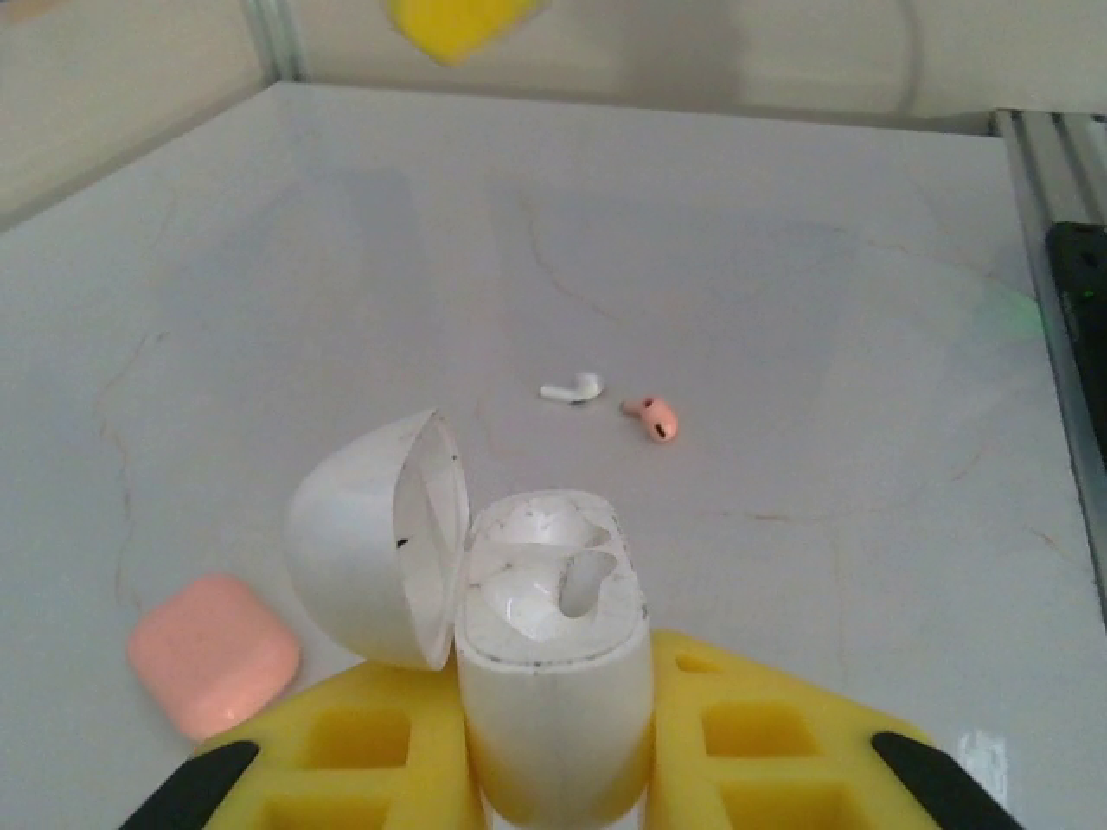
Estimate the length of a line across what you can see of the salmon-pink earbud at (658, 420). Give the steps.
Real size ≈ 2.4 cm
Edge pixels: (636, 399), (675, 436)
Size in pixels = √((675 - 636)² + (436 - 399)²) = 54 px
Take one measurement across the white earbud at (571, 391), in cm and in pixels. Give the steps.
Real size ≈ 2.9 cm
Edge pixels: (548, 399), (602, 381)
Size in pixels = √((602 - 548)² + (399 - 381)²) = 57 px
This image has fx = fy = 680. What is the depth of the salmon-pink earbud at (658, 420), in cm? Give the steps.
Depth = focal length × real size / size in pixels = 680 × 2.4 / 54 = 30.2 cm
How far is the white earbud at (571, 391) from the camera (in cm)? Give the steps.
Depth = focal length × real size / size in pixels = 680 × 2.9 / 57 = 34.6 cm
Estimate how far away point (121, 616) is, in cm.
26.6
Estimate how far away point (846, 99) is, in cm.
60.8
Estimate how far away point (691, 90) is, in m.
0.65
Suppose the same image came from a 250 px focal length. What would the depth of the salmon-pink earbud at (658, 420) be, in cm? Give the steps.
Depth = focal length × real size / size in pixels = 250 × 2.4 / 54 = 11.1 cm
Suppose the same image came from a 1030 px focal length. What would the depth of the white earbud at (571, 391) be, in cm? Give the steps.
Depth = focal length × real size / size in pixels = 1030 × 2.9 / 57 = 52.4 cm
